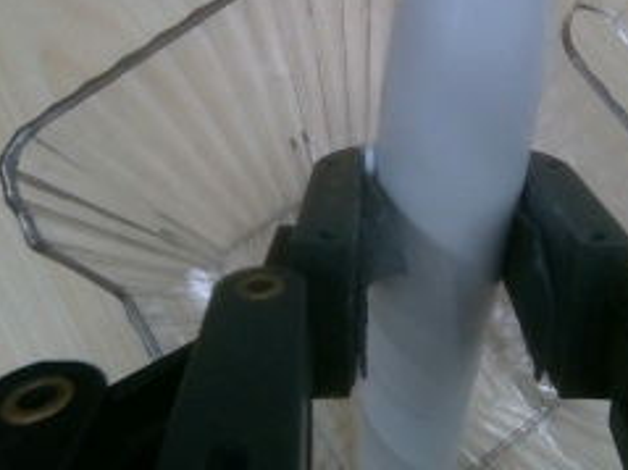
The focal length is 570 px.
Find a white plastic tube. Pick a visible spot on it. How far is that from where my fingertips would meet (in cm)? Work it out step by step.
Where the fingertips would meet: at (427, 187), depth ≈ 11.2 cm
White plastic tube: at (463, 80), depth ≈ 8.0 cm
Forward = object depth - fingertip depth = 8.0 - 11.2 = -3.2 cm
Right of the fingertips ≈ 0.2 cm
Down from the fingertips ≈ -1.7 cm
Distance = √(forward² + right² + down²) = √((-3.2)² + 0.2² + (-1.7)²) = 3.6 cm
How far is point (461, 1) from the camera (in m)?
0.077
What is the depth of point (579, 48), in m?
0.210
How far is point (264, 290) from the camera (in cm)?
7.1
